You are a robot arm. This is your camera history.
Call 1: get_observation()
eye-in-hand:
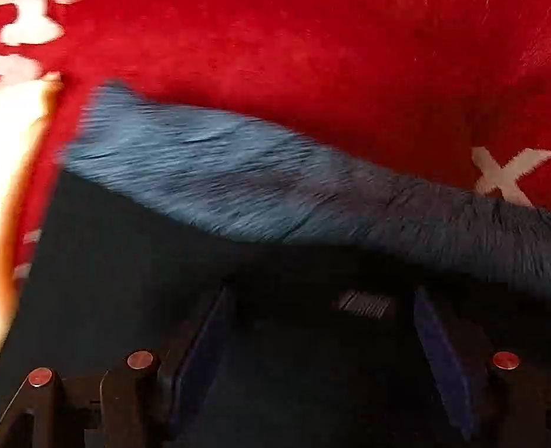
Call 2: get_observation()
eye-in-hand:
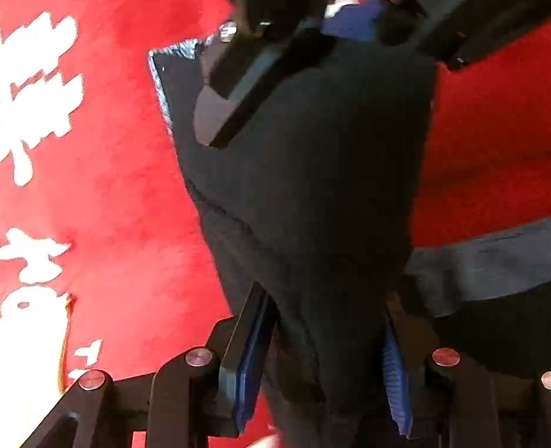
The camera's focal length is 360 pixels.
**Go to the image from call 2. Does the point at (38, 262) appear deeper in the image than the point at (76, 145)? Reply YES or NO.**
YES

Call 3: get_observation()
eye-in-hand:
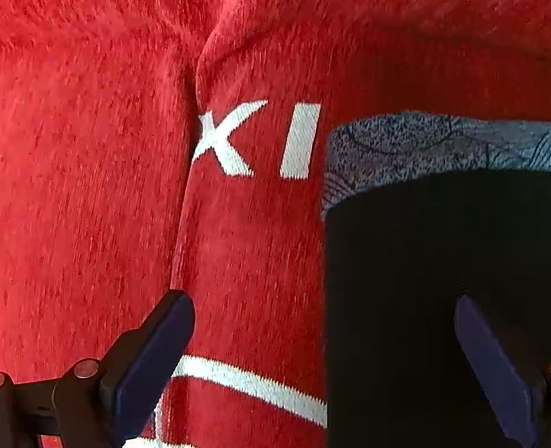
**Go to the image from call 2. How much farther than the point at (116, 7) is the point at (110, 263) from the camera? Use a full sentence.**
Subtracting the depth of the point at (116, 7) from that of the point at (110, 263) gives 0.140 m.

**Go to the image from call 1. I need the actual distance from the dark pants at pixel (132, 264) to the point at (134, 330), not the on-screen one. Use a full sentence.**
The Euclidean distance from the dark pants at pixel (132, 264) to the point at (134, 330) measures 0.026 m.

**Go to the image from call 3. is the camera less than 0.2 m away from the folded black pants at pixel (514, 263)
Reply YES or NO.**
YES

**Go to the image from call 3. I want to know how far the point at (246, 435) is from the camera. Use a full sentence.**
The point at (246, 435) is at a depth of 0.171 m.

